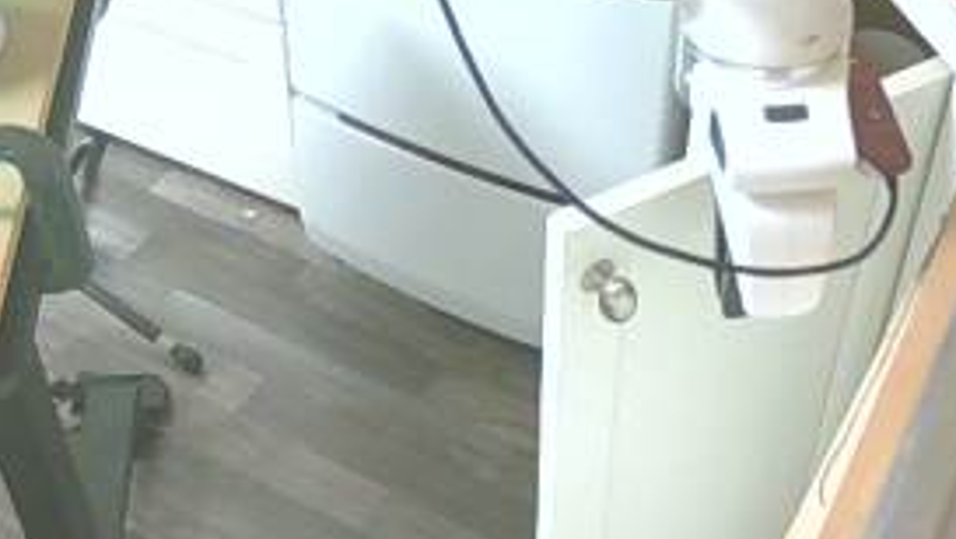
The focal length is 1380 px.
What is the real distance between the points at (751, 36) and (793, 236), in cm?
9.9
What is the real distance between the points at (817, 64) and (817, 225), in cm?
7.9
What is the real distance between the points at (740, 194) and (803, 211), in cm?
3.1
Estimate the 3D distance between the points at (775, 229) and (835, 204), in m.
0.031
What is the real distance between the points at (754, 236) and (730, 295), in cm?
15.7
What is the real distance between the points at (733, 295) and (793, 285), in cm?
13.5
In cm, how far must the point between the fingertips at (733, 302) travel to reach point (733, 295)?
2.2
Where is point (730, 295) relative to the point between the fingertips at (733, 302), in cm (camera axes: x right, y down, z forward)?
-0.5, -0.7, -2.1
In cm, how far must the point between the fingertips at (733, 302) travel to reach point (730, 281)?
3.7
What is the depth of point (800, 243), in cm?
67.3
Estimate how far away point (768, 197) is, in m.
0.669
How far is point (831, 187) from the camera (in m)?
0.673
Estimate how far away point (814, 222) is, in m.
0.670
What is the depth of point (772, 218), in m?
0.668
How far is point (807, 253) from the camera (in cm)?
67.7
